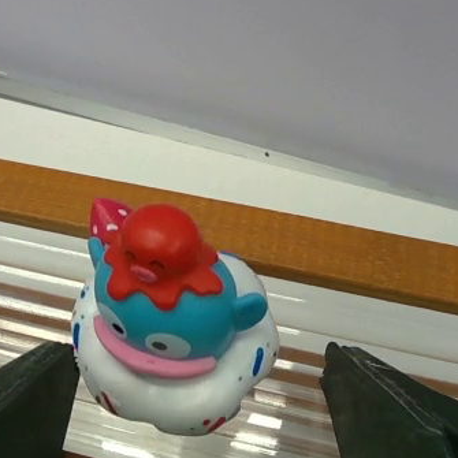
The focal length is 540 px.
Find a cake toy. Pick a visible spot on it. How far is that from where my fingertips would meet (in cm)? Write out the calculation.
Where the fingertips would meet: pixel (190, 330), depth ≈ 14.9 cm
Cake toy: pixel (171, 324), depth ≈ 8.8 cm
Ahead = object depth − fingertip depth = 8.8 − 14.9 = -6.1 cm
Right of the fingertips ≈ -0.2 cm
Down from the fingertips ≈ -0.9 cm
Total distance = √(ahead² + right² + down²) = √((-6.1)² + (-0.2)² + (-0.9)²) = 6.2 cm
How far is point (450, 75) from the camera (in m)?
0.403
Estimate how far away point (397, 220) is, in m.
0.489
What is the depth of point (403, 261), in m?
0.160
